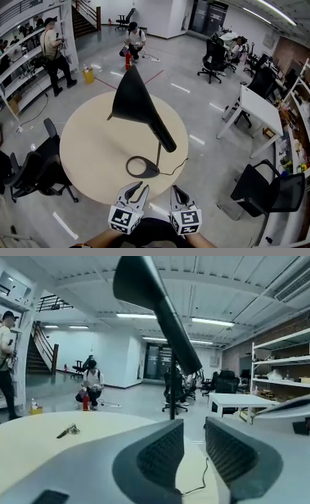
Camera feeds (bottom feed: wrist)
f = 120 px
When you look at this picture and think about how far things are from the camera, which would you say is nearer, the spot at pixel column 307, row 386 or the spot at pixel column 189, row 299?

The spot at pixel column 307, row 386

The spot at pixel column 189, row 299 to the spot at pixel column 134, row 374, how far (feet)?

Approx. 13 ft

Tell me the distance from the viewpoint to the spot at pixel column 190, row 294. I need it in feet.

Approx. 8 ft

quick q: the spot at pixel column 134, row 374 farther from cam than the spot at pixel column 179, row 393? True or false?

True

